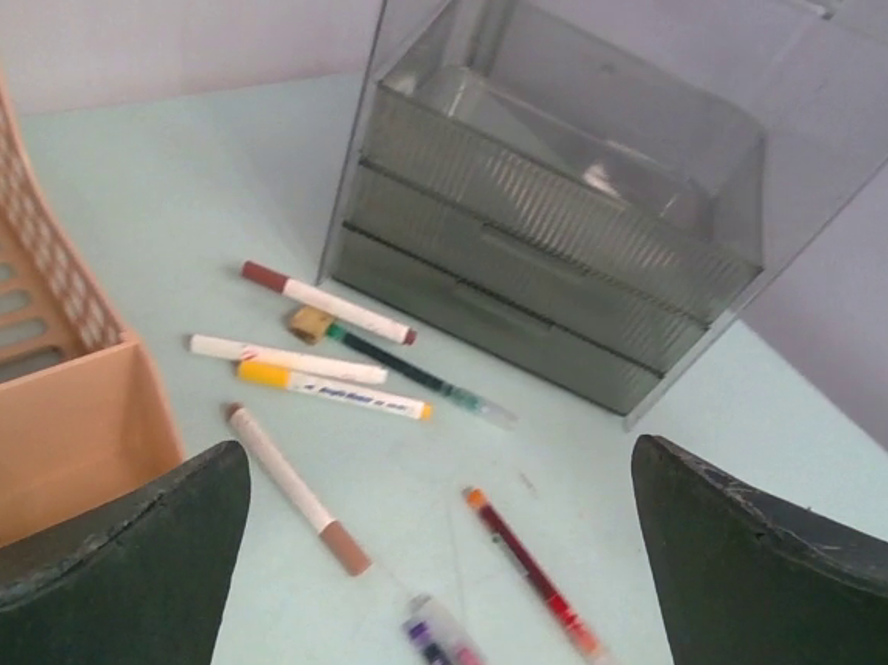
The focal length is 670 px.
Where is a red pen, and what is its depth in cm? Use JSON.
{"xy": [537, 585], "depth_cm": 38.3}
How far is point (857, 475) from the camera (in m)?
0.54
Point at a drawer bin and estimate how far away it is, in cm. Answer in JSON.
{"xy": [545, 232], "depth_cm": 38.4}
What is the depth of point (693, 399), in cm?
53.3
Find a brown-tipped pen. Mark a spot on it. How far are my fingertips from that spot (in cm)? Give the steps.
Where the fingertips would meet: pixel (438, 453), depth ~ 14.9 cm
Brown-tipped pen: pixel (294, 489), depth ~ 36.9 cm
Forward = object depth - fingertip depth = 36.9 - 14.9 = 22.0 cm
Right of the fingertips ~ -8.2 cm
Down from the fingertips ~ 4.6 cm
Straight-line distance = sqrt(forward**2 + right**2 + down**2) = sqrt(22.0**2 + (-8.2)**2 + 4.6**2) = 23.9 cm
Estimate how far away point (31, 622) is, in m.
0.07
